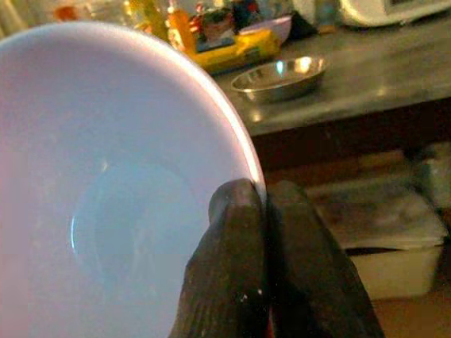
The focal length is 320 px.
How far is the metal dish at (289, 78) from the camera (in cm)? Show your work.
Physical size ≈ 14.1 cm
Edges: (232, 89), (323, 72)
Size in pixels = √((323 - 232)² + (89 - 72)²) = 93 px
Depth = focal length · physical size / size in pixels = 320 · 14.1 / 93 = 48.5 cm
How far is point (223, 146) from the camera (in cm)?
9.9
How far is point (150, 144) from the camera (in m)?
0.13
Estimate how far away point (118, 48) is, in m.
0.10
